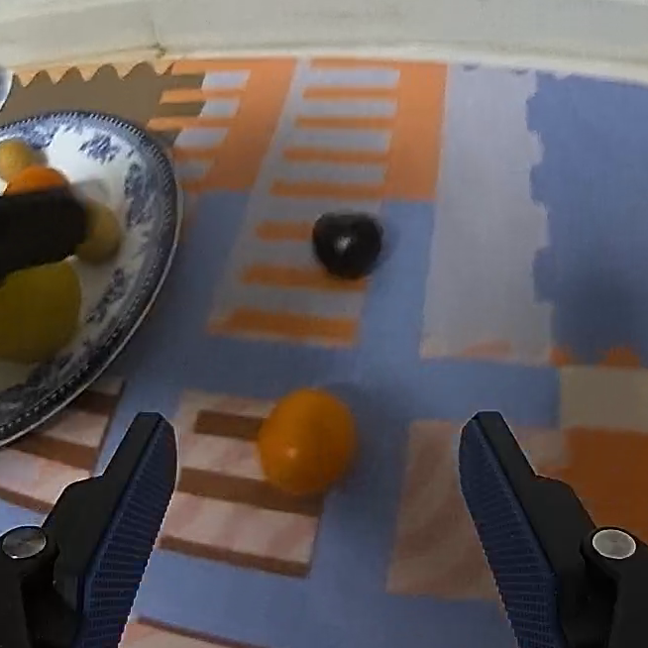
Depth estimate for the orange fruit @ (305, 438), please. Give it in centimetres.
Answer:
18.1 centimetres
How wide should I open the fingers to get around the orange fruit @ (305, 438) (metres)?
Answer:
0.030 metres
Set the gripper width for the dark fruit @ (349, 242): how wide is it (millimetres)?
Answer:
27 millimetres
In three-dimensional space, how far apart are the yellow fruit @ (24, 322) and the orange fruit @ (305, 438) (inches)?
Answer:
4.6 inches
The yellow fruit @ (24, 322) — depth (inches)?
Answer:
8.4 inches
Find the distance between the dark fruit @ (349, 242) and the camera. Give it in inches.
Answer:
9.3 inches
